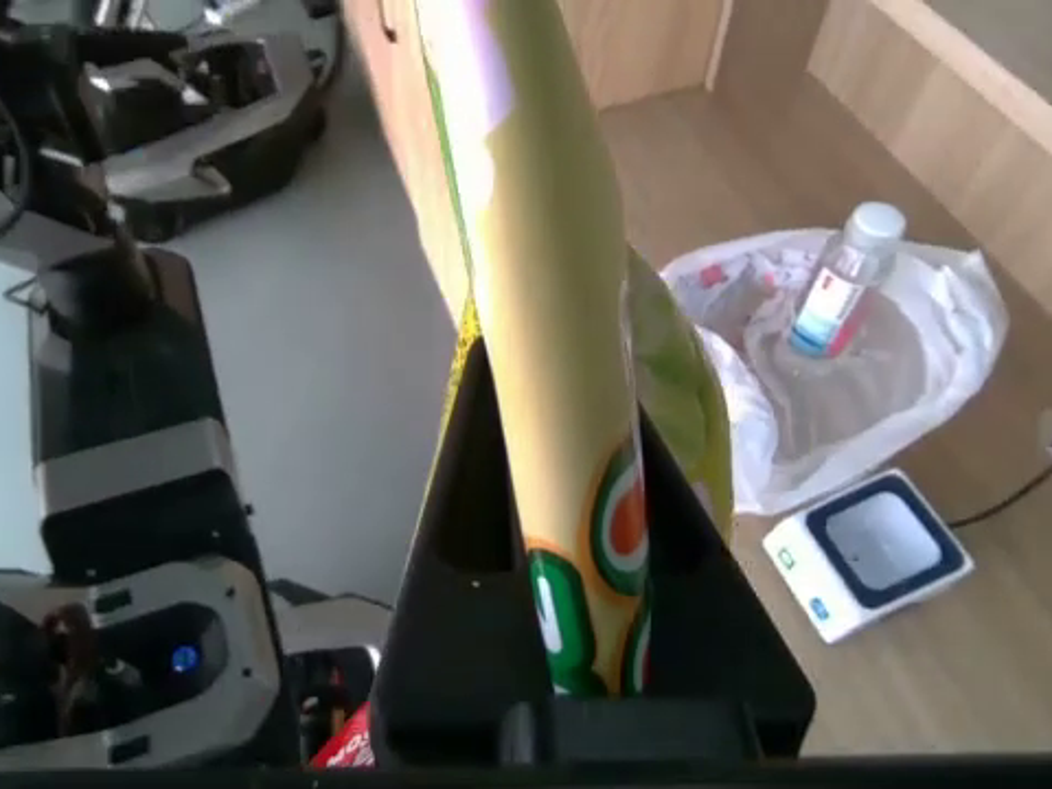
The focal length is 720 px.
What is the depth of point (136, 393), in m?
0.574
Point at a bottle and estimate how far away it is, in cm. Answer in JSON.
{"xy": [858, 253], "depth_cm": 55.8}
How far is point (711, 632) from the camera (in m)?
0.073
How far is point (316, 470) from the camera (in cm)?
149.1
